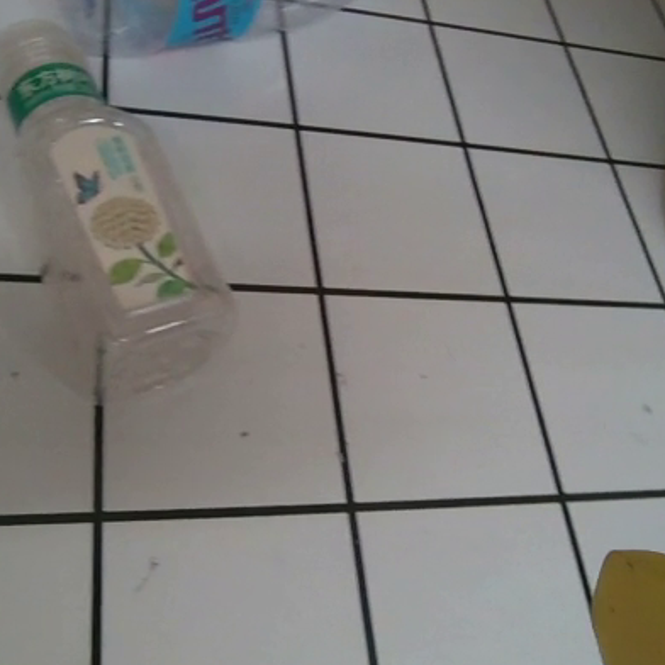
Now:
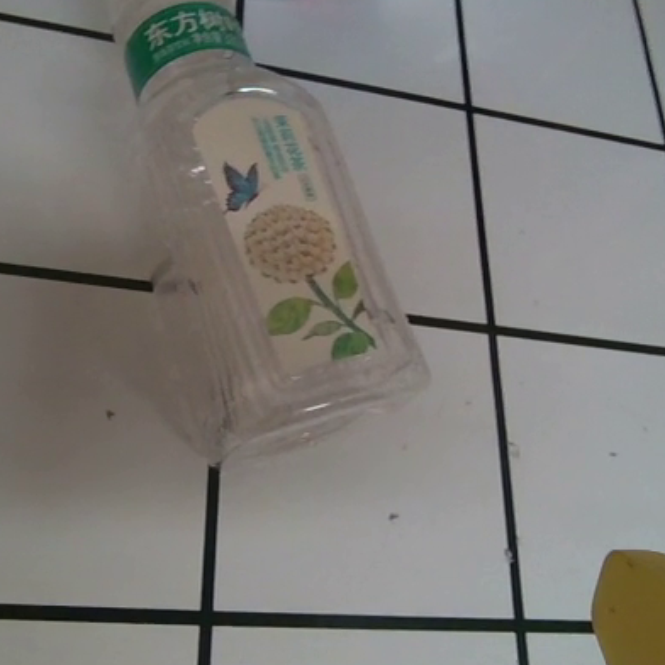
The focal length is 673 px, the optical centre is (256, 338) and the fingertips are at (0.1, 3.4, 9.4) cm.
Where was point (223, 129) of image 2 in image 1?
[73, 149]
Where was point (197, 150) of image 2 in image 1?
[54, 165]
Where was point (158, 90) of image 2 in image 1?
[28, 128]
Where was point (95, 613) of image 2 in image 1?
[8, 519]
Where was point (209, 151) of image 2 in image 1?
[63, 165]
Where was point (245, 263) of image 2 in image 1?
[91, 238]
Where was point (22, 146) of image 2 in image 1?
out of view
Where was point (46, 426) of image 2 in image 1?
out of view
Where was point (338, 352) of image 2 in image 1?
[162, 293]
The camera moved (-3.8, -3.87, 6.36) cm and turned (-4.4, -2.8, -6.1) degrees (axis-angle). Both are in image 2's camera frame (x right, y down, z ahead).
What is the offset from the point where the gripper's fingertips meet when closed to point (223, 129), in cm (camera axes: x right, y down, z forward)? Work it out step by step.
In image 1: (73, 149)
Lens distortion: small
Without the rotation = (73, 149) rotated by (4.4, 2.8, 6.1) degrees = (128, 77)
Shift in x = 128 - 223 = -95 px
Pixels from centre = 128 - 256 = -128 px
Depth = (focal length · move right - pixels from centre · move ahead) / shift = (673 · (-3.8) - (-128) · 6.36) / (-95) = (-2557.4 - (-814.08)) / (-95) = -1743.32 / (-95) = 18.4 cm
Right of the camera = (x - centre x) · depth / focal length = (223 - 256) · 18.4 / 673 = -0.9 cm
Down from the camera = (y - centre y) · depth / focal length = (129 - 338) · 18.4 / 673 = -5.7 cm
Offset = (right, down, depth) - fingertips = (-0.9, -5.7, 18.4) - (0.1, 3.4, 9.4) = (-1.0, -9.1, 9.0) cm
Between the fingers? no
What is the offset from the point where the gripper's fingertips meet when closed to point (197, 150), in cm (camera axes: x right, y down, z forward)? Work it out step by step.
In image 1: (54, 165)
Lens distortion: small
Without the rotation = (54, 165) rotated by (4.4, 2.8, 6.1) degrees = (107, 92)
Shift in x = 107 - 197 = -90 px
Pixels from centre = 107 - 256 = -149 px
Depth = (focal length · move right - pixels from centre · move ahead) / shift = (673 · (-3.8) - (-149) · 6.36) / (-90) = (-2557.4 - (-947.64)) / (-90) = -1609.76 / (-90) = 17.9 cm
Right of the camera = (x - centre x) · depth / focal length = (197 - 256) · 17.9 / 673 = -1.6 cm
Down from the camera = (y - centre y) · depth / focal length = (150 - 338) · 17.9 / 673 = -5.0 cm
Offset = (right, down, depth) - fingertips = (-1.6, -5.0, 17.9) - (0.1, 3.4, 9.4) = (-1.7, -8.4, 8.5) cm
Between the fingers? no
